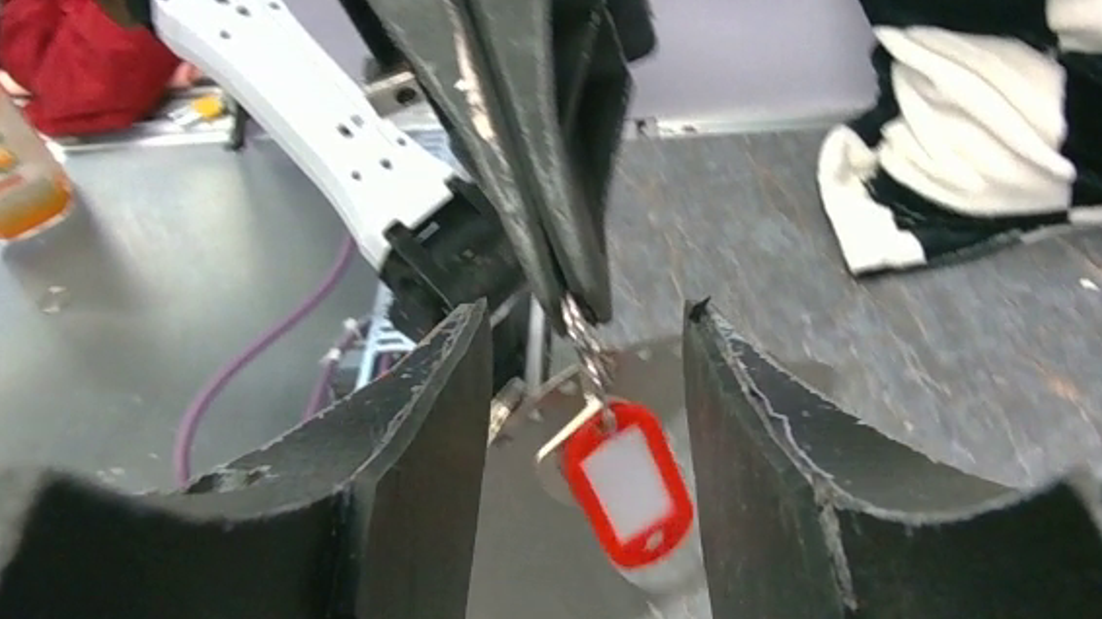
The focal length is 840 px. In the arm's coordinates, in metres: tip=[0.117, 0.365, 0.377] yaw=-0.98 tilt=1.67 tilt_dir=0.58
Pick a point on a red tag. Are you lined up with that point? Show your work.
Red tag: pixel (637, 454)
Where the gripper would land if lowered vertically: (597, 416)
Offset right in the picture: about 0.008 m
Offset up in the picture: about -0.004 m
Picture right, in the arm's axes = (cos(yaw), sin(yaw)) = (cos(-0.98), sin(-0.98)) = (0.557, -0.830)
Picture up, in the arm's axes = (-sin(yaw), cos(yaw)) = (0.830, 0.557)
Move = offset right * picture right + offset up * picture up = 0.008 * (0.557, -0.830) + (-0.004) * (0.830, 0.557) = (0.001, -0.009) m
New position = tip + move = (0.117, 0.365) + (0.001, -0.009) = (0.118, 0.356) m
Length of the move = sqrt(0.001^2 + (-0.009)^2) = 0.009 m
Lined up (within 0.02 m)? 0.009 < 0.02, so yes
